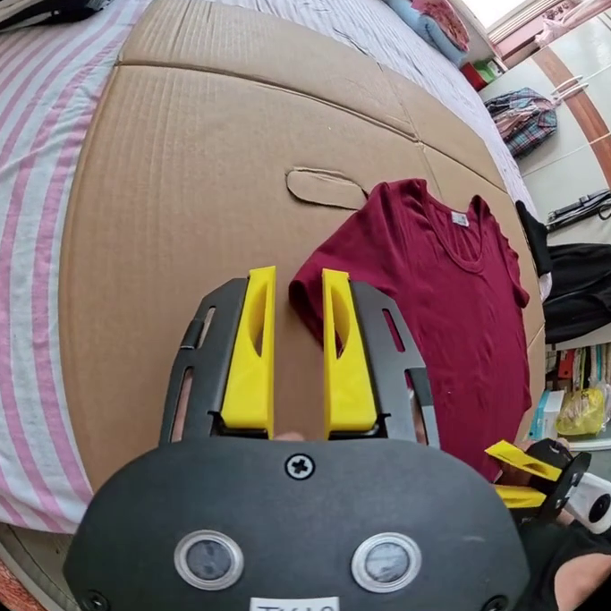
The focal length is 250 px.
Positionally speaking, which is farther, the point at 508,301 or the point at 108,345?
the point at 508,301

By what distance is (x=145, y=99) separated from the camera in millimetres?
193

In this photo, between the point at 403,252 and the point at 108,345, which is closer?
the point at 108,345

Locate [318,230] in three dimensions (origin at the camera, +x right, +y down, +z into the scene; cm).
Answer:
(1.6, -8.8, 28.6)

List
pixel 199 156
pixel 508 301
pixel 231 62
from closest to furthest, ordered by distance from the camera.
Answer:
1. pixel 199 156
2. pixel 231 62
3. pixel 508 301

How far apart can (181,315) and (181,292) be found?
20 millimetres

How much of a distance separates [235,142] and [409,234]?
0.284 meters

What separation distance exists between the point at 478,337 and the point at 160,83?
0.661 metres

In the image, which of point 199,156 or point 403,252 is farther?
point 403,252

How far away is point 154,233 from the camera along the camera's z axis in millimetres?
195

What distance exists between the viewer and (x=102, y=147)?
17.0 centimetres

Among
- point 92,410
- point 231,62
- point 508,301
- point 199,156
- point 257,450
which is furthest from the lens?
point 508,301

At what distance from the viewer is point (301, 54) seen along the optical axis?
1.087 feet

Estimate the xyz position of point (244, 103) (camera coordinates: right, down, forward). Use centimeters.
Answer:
(-7.9, -26.7, 26.0)

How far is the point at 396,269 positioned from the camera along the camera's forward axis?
328mm

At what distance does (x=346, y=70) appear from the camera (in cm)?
39.3

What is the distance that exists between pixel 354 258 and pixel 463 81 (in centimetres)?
226.3

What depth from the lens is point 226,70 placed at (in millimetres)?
250

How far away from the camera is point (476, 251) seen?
18.94 inches

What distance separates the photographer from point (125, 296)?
17.8 centimetres

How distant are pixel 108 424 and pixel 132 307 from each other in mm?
102

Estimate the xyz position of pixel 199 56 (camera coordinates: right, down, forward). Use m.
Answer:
(-0.153, -0.357, 0.228)

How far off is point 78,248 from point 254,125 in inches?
9.83
